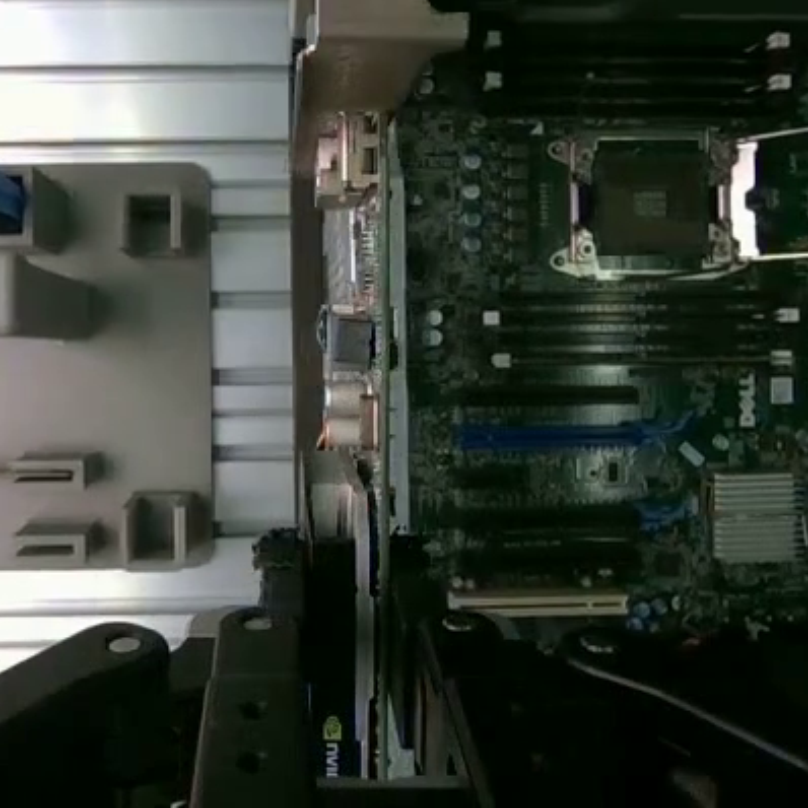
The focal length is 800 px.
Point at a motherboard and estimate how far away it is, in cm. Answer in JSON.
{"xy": [662, 305], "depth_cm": 39.9}
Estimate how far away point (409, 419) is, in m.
0.393
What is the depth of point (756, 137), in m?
0.384
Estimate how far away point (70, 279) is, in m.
0.369
